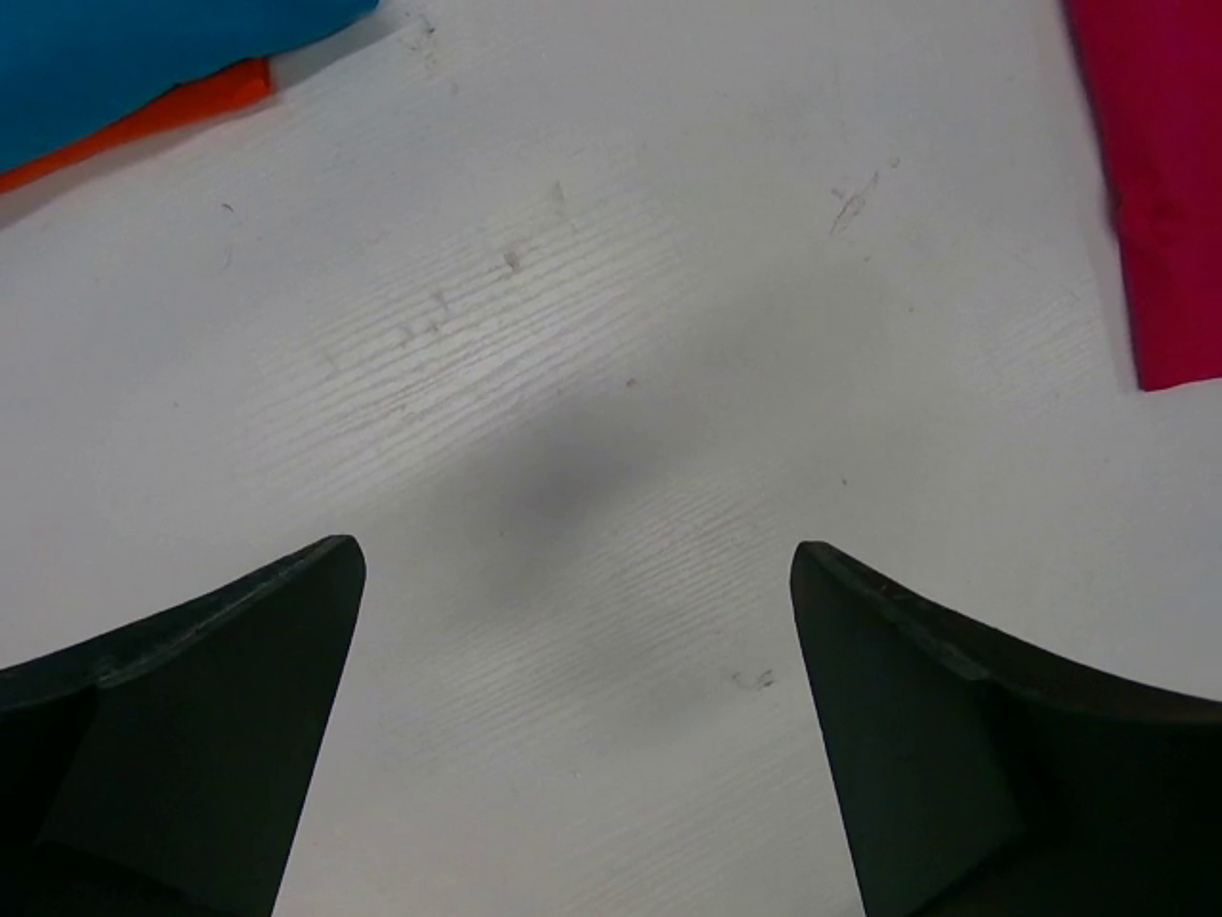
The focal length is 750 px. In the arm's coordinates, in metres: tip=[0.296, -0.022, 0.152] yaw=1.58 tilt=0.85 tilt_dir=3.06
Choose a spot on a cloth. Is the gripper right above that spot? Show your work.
Cloth: at (1152, 52)
Spot straight below the gripper: (556, 500)
Error right in the image: about 0.219 m
Error up in the image: about 0.165 m
Image right, in the arm's axes = (cos(yaw), sin(yaw)) = (cos(1.58), sin(1.58)) = (-0.009, 1.000)
Image up, in the arm's axes = (-sin(yaw), cos(yaw)) = (-1.000, -0.009)
Move = error right * image right + error up * image up = 0.219 * (-0.009, 1.000) + 0.165 * (-1.000, -0.009) = (-0.167, 0.218) m
Goal = tip + move = (0.296, -0.022) + (-0.167, 0.218) = (0.129, 0.196) m
Length of the move = sqrt((-0.167)^2 + 0.218^2) = 0.275 m
Lined up (within 0.02 m)? 0.275 >= 0.02, so no
